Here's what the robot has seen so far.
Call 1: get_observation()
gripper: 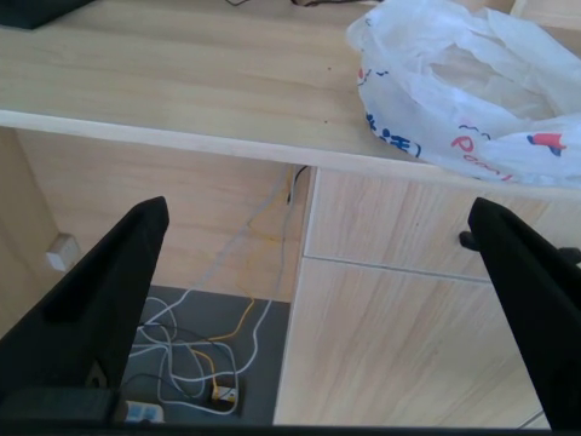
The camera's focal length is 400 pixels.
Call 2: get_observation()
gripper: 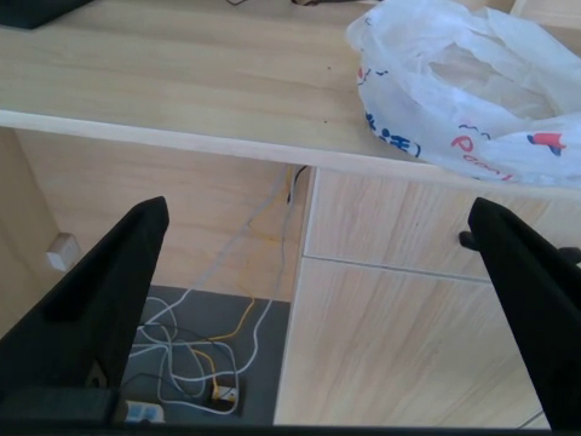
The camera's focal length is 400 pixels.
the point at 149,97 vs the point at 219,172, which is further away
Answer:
point at 219,172
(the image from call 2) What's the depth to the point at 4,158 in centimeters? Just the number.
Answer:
97.3
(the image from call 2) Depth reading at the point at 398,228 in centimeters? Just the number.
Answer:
43.1
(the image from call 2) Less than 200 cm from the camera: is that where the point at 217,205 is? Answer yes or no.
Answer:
yes
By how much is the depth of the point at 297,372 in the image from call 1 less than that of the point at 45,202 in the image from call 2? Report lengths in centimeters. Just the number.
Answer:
46.2
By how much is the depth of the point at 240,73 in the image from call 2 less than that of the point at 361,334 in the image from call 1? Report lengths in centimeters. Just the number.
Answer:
9.5
